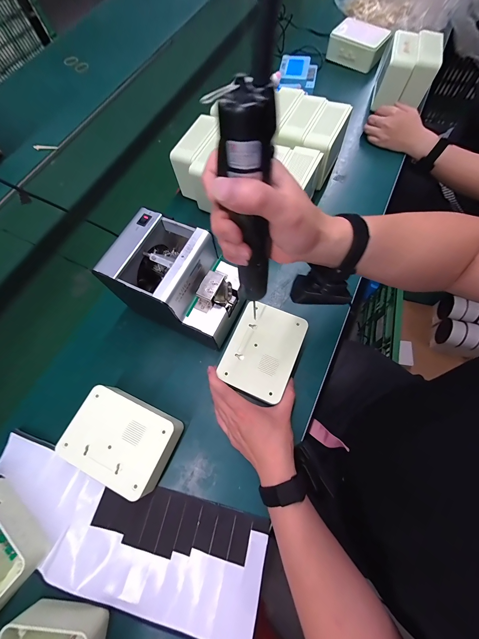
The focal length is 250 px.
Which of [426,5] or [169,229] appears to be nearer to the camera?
[169,229]

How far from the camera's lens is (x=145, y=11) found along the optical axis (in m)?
1.009

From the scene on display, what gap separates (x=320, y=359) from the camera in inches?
17.20

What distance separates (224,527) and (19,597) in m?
0.281

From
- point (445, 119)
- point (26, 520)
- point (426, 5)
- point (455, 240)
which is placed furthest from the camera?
point (445, 119)

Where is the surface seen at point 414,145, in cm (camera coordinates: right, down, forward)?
(39.4, -39.1, 56.3)

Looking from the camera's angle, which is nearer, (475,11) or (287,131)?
(287,131)

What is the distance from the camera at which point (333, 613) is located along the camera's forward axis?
24.8cm

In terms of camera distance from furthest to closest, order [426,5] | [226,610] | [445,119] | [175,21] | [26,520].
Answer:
1. [445,119]
2. [175,21]
3. [426,5]
4. [26,520]
5. [226,610]

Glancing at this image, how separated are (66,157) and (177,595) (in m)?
0.957

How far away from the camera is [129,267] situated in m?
0.367

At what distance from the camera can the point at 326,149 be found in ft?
1.539

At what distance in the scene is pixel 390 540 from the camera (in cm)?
31.8

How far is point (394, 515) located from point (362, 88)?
99.1 cm

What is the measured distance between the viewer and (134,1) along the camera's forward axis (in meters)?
0.988

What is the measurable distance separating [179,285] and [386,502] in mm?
410

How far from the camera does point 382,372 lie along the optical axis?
561 mm

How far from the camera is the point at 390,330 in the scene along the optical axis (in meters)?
0.803

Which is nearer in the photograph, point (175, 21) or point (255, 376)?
point (255, 376)

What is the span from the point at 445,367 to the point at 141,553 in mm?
1068

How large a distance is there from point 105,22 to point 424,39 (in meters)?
1.238

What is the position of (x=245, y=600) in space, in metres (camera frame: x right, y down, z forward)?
(0.007, 0.347, 0.310)

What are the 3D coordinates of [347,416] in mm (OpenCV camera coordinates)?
(224, 203, 521)
